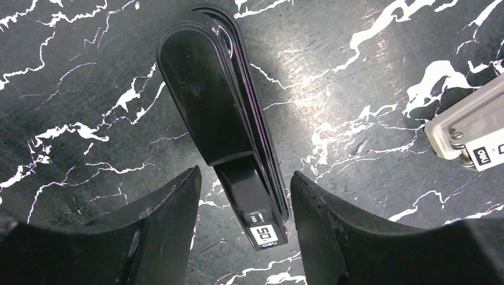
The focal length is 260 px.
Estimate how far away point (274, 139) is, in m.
0.18
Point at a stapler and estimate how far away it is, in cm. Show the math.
Location: (464, 132)
Endpoints: (461, 100), (500, 163)
Size in pixels = sqrt((500 - 461)^2 + (163 - 100)^2) = 74 px
Real size: about 4.5 cm
Distance = focal length * real size / size in pixels = 260 * 4.5 / 74 = 15.8 cm
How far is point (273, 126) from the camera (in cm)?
17.4
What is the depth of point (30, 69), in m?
0.16
